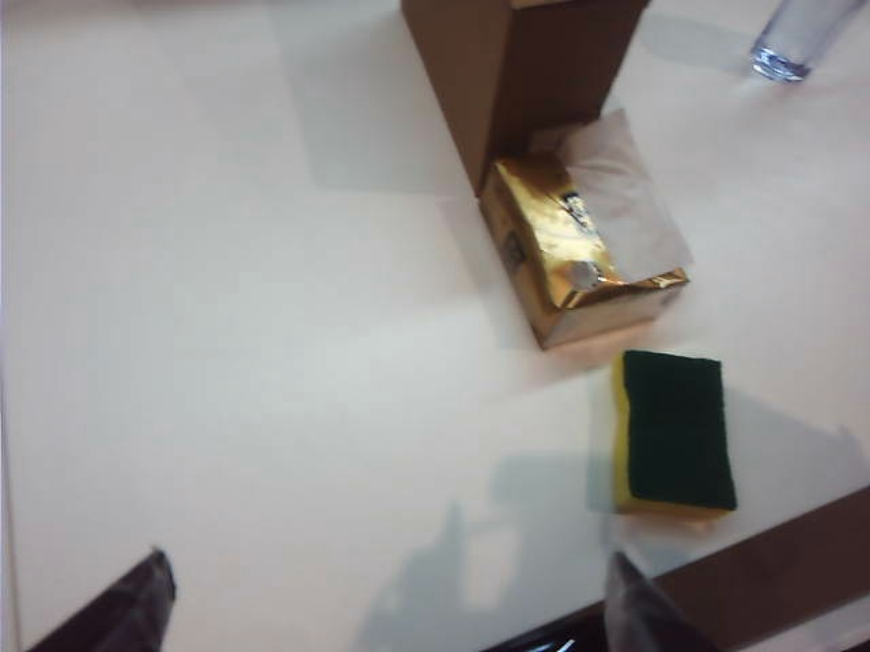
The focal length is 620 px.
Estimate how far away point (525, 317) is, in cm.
46.3
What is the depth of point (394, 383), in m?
0.430
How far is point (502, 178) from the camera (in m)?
0.451
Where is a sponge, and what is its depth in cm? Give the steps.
Location: (672, 444)
Endpoints: (675, 356), (675, 514)
Apparent size = 514 − 356 = 158 px
Actual size ≈ 10.5 cm
Depth = focal length × actual size ÷ apparent size = 620 × 10.5 ÷ 158 = 41.2 cm
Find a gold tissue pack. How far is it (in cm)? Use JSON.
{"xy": [575, 295], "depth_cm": 40.9}
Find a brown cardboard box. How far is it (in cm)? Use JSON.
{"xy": [518, 67], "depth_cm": 39.3}
